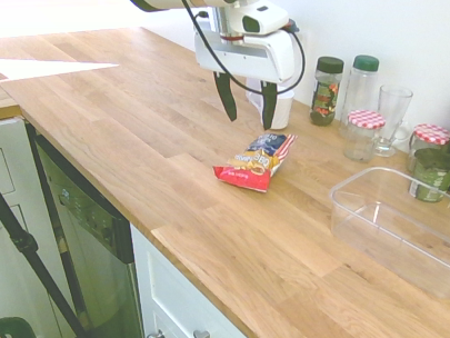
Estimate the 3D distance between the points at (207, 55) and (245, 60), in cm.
9.0
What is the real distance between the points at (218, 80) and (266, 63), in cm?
13.5
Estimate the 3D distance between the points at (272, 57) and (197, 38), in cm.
17.2
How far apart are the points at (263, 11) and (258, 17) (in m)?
0.02
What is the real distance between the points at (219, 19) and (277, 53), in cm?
10.6
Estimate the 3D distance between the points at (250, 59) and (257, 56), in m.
0.02
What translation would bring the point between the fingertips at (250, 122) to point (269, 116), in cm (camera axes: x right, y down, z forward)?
3.7, -0.1, -4.4
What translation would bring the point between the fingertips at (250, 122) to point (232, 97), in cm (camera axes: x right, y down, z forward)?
-3.4, -4.8, -0.5
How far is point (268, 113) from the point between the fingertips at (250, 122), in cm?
6.1
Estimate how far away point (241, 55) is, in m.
0.72
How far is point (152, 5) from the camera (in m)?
0.61
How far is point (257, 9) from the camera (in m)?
0.67
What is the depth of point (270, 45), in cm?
66.5
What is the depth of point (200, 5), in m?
0.60
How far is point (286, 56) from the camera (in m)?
0.69
